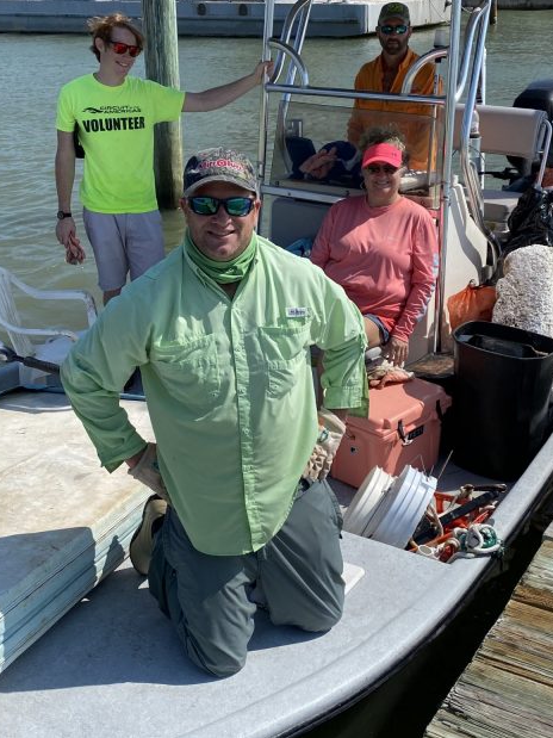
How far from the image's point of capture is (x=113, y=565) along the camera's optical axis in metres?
3.23

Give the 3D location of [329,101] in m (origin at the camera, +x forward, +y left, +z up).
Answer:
(4.88, -0.28, 1.43)

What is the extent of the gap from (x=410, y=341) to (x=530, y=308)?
0.62 meters

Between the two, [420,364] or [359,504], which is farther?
[420,364]

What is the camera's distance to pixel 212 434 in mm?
2619

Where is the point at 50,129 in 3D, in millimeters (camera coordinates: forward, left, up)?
(17194, 4237, 4498)

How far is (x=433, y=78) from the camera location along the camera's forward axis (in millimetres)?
4667

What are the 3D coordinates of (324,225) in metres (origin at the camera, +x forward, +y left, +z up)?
(4.45, -0.24, 0.70)

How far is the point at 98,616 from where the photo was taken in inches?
120

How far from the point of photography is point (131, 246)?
195 inches

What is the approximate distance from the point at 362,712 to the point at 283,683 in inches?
36.2

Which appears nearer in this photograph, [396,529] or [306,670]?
[306,670]

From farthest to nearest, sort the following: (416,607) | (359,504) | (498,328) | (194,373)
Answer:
1. (498,328)
2. (359,504)
3. (416,607)
4. (194,373)

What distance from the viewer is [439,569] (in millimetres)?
3311

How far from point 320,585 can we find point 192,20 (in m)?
36.6

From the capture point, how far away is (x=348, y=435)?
13.3 feet

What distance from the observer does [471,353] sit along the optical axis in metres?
4.25

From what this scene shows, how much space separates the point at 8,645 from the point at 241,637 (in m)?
0.69

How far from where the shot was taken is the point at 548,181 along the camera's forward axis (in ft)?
22.0

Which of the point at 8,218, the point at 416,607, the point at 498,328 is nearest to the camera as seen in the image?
the point at 416,607

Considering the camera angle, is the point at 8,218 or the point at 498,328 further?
the point at 8,218

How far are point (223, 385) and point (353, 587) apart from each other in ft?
3.44

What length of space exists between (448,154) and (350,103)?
0.71 m
